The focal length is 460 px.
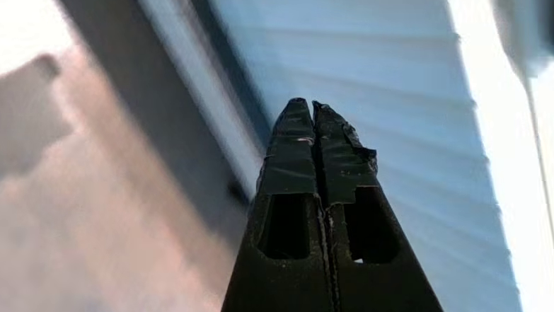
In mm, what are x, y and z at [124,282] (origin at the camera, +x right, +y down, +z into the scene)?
(-179, 148, 534)

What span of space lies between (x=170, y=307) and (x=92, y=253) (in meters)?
0.129

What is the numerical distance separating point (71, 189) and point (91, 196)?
0.072 feet

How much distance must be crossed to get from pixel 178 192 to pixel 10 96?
7.98 inches

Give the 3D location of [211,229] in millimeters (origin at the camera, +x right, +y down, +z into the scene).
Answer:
(-82, 91, 570)

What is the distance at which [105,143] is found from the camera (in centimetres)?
47.7

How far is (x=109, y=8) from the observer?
0.441 m

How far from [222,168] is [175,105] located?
0.098m

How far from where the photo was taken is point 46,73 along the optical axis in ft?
1.417

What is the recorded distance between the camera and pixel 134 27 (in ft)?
1.501

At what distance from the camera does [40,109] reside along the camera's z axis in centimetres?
43.8

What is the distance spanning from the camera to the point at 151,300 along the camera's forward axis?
1.831 ft

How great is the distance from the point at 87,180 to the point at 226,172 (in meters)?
0.159

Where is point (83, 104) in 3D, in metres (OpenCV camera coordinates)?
(-0.195, -0.052, 0.456)

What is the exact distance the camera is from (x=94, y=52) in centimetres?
44.6

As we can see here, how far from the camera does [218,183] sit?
1.822 ft

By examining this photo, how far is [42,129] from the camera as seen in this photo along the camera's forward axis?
0.444m

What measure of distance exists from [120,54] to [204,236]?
9.49 inches
